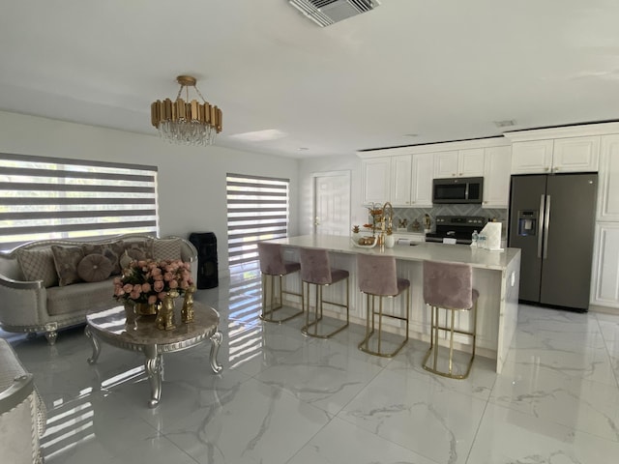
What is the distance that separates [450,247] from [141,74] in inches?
135

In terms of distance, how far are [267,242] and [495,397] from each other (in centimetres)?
268

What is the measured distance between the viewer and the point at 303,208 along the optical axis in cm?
768

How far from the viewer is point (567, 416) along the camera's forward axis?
224cm

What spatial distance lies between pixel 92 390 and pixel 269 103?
3.00 metres

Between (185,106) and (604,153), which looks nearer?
(185,106)

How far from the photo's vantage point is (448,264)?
8.85ft

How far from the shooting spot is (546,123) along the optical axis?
13.6ft

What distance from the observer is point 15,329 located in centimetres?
330

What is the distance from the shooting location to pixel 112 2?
1760mm

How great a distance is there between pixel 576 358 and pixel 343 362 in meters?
2.19

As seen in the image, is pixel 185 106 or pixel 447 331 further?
pixel 447 331

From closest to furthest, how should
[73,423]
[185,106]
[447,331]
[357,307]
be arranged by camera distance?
[73,423] → [185,106] → [447,331] → [357,307]

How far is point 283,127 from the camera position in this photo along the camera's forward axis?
4.43 m

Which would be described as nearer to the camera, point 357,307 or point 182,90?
point 182,90

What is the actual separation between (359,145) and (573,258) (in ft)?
11.5

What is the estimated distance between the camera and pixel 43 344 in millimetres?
3385

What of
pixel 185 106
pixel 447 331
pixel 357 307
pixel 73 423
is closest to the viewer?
pixel 73 423

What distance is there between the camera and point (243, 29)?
6.60 feet

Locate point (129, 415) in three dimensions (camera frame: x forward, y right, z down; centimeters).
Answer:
(226, -124, 126)

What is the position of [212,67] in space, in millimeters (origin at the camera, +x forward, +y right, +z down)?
(2561, -757, -1284)

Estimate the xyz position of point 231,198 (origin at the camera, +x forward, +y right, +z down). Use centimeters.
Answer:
(631, -149, -64)

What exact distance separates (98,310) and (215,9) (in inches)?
105
